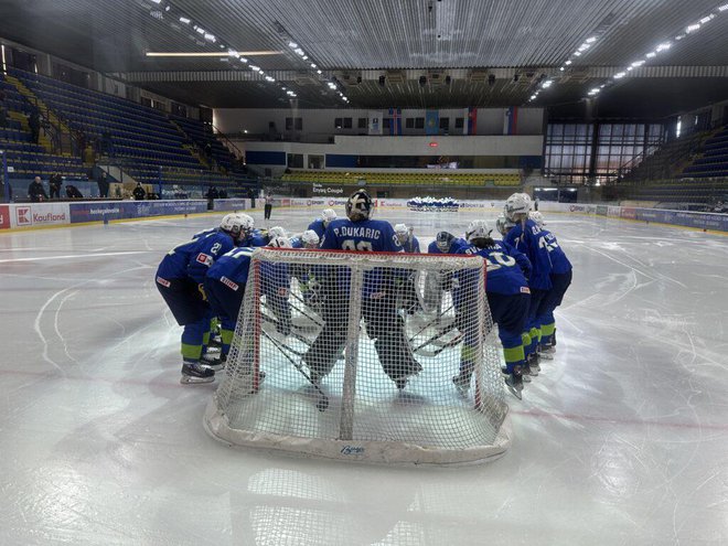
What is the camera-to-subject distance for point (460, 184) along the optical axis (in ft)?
115

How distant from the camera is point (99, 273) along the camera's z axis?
8.12m

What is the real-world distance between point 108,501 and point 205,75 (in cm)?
2910

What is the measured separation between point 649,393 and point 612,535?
6.30 ft

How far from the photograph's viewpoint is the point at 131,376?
12.7ft

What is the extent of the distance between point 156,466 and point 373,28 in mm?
18484

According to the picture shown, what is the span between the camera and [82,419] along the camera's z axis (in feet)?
10.3

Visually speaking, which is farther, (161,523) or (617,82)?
(617,82)

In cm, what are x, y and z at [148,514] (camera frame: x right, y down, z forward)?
(-99, 111, 224)

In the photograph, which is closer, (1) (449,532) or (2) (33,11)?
(1) (449,532)

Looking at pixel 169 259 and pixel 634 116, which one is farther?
pixel 634 116

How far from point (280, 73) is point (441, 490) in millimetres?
27155

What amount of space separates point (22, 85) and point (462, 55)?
18999 mm

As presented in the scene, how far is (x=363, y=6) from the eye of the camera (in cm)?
1584

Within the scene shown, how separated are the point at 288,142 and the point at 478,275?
1519 inches

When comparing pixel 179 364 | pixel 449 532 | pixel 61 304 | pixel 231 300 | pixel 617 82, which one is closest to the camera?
pixel 449 532

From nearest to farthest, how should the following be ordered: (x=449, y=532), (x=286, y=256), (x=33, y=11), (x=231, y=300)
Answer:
1. (x=449, y=532)
2. (x=286, y=256)
3. (x=231, y=300)
4. (x=33, y=11)

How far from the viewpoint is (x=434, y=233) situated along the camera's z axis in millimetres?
15664

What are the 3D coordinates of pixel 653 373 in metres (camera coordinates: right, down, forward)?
(2.47, 0.85, 4.16)

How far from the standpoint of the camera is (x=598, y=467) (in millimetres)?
2693

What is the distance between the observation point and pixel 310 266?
3.08 meters

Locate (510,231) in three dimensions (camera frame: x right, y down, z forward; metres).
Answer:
(1.24, -0.36, 4.15)

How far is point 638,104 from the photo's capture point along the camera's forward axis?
3266cm
